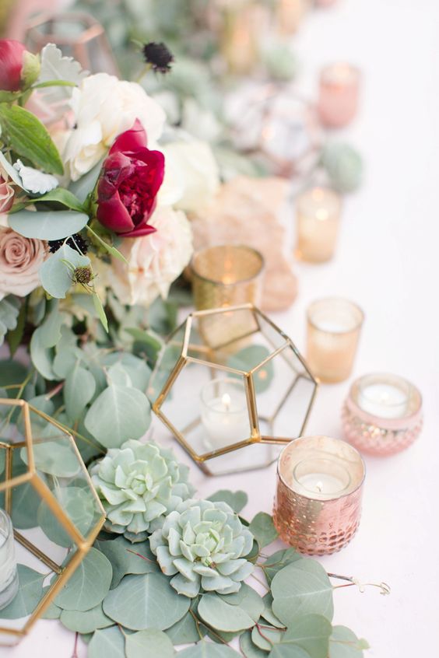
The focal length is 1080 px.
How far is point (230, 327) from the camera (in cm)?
96.2
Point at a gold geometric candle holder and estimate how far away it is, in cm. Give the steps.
Location: (231, 388)
Endpoints: (201, 312), (262, 466)
Span in the image = √((262 − 201)² + (466 − 312)²) = 166 px
Actual span ≈ 14.3 cm
Depth = focal length × actual span ÷ span in the image = 1080 × 14.3 ÷ 166 = 93.0 cm
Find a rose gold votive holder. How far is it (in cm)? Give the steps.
Location: (318, 494)
Endpoints: (314, 554), (323, 436)
Span in the image = √((323 − 314)² + (554 − 436)²) = 118 px
Actual span ≈ 8.9 cm
Depth = focal length × actual span ÷ span in the image = 1080 × 8.9 ÷ 118 = 81.5 cm
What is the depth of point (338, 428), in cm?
93.0
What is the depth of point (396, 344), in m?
1.027
